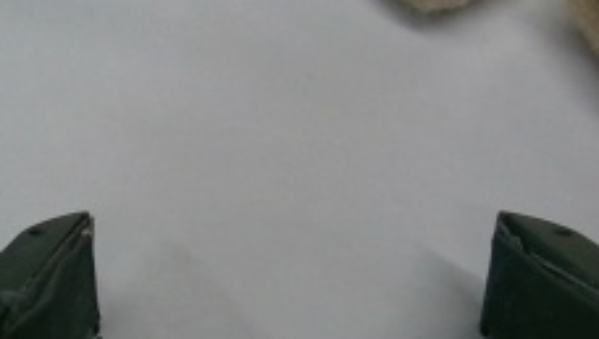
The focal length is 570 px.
Camera-to-point at (434, 93) range? Reply in plain English.
The camera's distance to the point at (434, 93) comes out to 14.0 centimetres.
What is the distance between the camera and the point at (398, 329)? Reply in plain English.
In camera coordinates, the point at (398, 329) has a depth of 10.8 centimetres.
how far away is the point at (350, 274) from the camera in this shot
Reply in plain English.
The picture puts the point at (350, 274) at a depth of 11.3 centimetres.
What distance is the point at (492, 143) from the camera at? Reply in plain English.
Judging by eye, the point at (492, 143) is 13.4 centimetres from the camera.
Please give distance of the point at (161, 151) from the point at (350, 274). Reply in plain English.
The 3D distance between the point at (161, 151) and the point at (350, 274) comes to 4.9 centimetres.
So how far away from us is the point at (32, 172) in this picture? Reply in plain English.
From where the picture was taken, the point at (32, 172) is about 12.0 centimetres away.
